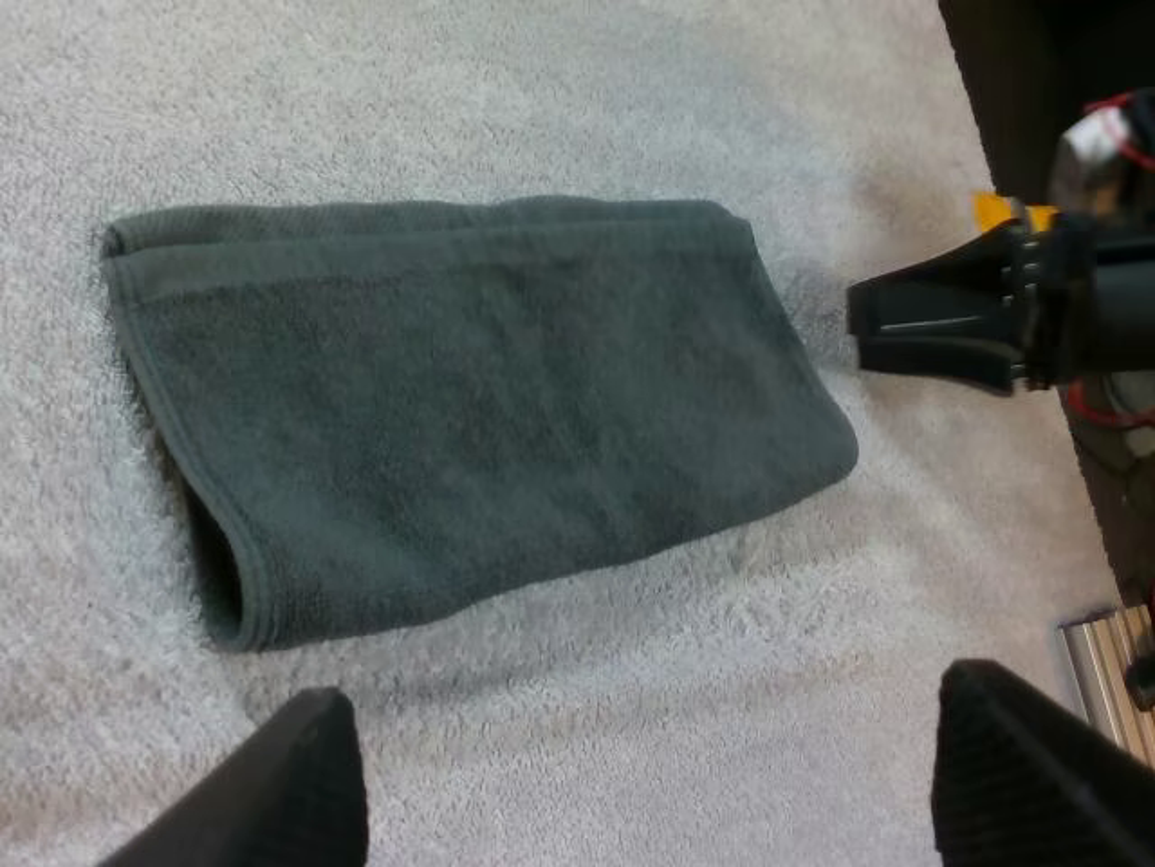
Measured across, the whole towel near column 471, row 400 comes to 14.0 centimeters.
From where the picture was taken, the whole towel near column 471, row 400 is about 37.7 centimeters away.
